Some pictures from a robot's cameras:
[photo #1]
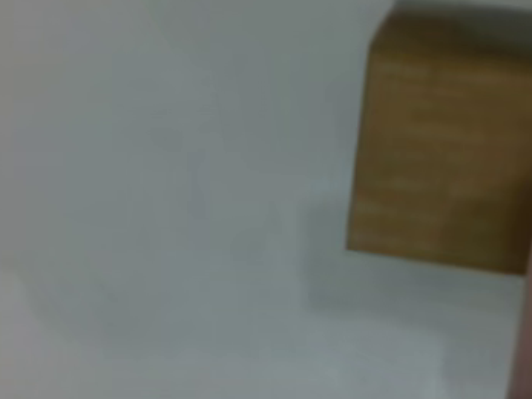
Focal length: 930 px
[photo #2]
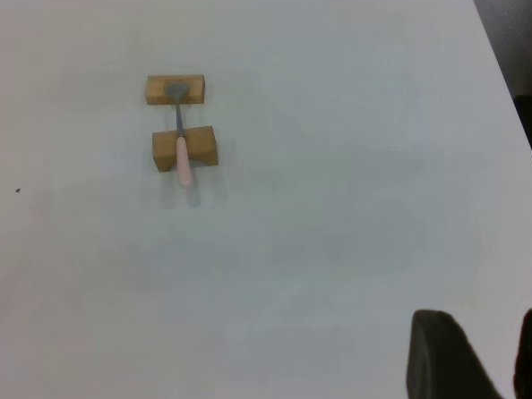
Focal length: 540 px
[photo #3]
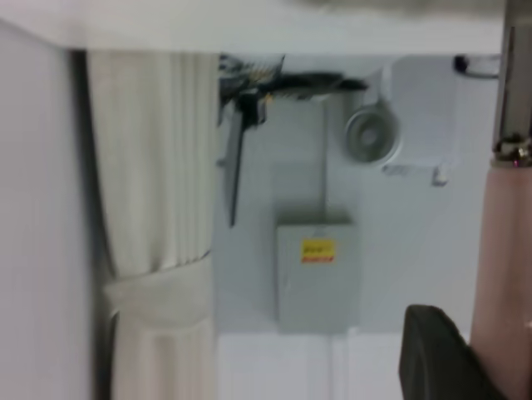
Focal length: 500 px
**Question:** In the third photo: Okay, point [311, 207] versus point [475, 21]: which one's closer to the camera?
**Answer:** point [475, 21]

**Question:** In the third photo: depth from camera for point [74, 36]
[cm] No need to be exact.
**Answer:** approx. 56 cm

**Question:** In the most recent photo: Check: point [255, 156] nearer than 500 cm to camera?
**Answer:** yes

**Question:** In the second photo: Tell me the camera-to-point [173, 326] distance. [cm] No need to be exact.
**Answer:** approx. 46 cm

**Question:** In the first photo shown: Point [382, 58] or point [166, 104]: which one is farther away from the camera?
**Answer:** point [166, 104]

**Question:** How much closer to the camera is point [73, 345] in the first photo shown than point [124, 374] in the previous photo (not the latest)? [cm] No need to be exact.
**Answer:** 26 cm

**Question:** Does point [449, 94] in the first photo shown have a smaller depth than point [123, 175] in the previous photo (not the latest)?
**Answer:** yes

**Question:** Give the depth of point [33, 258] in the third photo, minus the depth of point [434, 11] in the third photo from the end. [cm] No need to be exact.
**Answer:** 41 cm

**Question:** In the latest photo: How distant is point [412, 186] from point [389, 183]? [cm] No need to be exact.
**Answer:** approx. 14 cm

